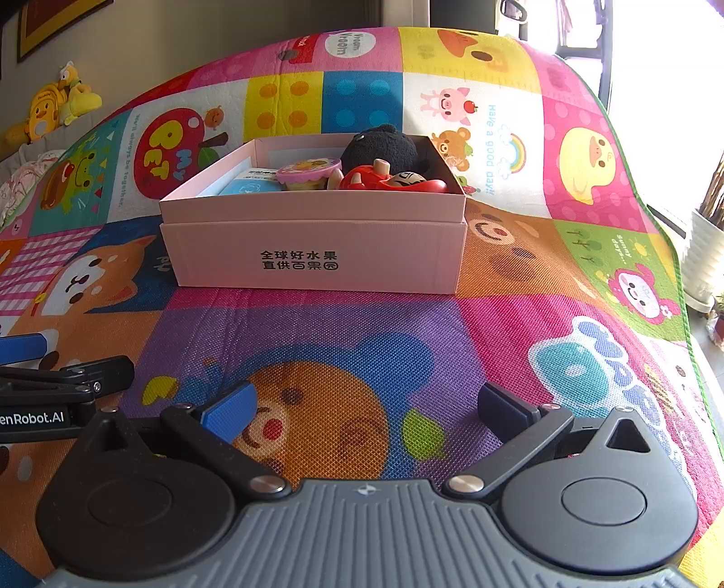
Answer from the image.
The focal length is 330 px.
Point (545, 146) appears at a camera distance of 378 mm.
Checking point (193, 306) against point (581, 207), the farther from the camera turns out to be point (581, 207).
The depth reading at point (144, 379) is 155 mm.
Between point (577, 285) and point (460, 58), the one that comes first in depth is point (577, 285).
